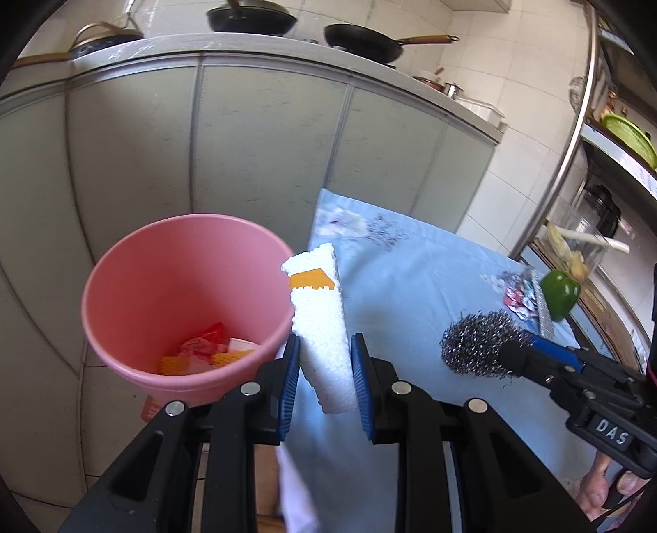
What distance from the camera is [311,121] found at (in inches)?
23.33

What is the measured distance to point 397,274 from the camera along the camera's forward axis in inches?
12.04

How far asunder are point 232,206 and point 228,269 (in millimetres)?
430

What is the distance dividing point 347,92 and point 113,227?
30.79 inches

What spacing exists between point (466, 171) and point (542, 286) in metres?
0.76

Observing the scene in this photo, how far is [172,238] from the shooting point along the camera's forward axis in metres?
0.28

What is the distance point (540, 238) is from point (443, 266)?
46.9 centimetres

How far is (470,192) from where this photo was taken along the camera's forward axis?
1.01 m

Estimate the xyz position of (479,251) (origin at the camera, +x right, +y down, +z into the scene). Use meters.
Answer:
(0.281, -0.047, 0.407)

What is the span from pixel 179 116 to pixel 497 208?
1.24 meters

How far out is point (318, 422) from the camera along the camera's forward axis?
0.15 meters

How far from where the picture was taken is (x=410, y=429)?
0.06 metres

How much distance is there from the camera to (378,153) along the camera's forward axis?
2.405 feet

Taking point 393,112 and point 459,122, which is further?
point 459,122

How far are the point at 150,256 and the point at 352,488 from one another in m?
0.32

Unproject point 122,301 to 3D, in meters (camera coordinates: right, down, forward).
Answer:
(-0.236, 0.029, 0.218)

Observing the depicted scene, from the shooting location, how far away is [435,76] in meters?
0.91

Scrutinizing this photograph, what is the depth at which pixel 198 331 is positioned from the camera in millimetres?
379

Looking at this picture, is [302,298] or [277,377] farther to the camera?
[302,298]

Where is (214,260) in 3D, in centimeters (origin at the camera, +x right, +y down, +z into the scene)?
(-15.6, -2.2, 32.0)

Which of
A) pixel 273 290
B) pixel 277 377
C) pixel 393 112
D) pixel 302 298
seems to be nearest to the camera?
pixel 277 377

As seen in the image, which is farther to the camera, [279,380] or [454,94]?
[454,94]

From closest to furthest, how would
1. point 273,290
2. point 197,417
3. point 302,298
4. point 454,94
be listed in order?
point 197,417
point 302,298
point 273,290
point 454,94
